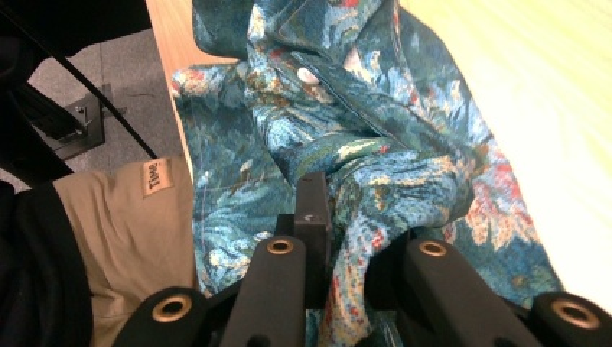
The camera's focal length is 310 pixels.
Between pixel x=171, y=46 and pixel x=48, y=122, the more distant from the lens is pixel x=48, y=122.
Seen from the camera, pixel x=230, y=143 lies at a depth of 0.231 meters.
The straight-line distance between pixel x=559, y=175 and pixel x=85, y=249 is 0.429 meters.
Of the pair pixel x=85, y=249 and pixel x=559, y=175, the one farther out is pixel x=85, y=249.
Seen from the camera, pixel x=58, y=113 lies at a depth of 1.165 meters.
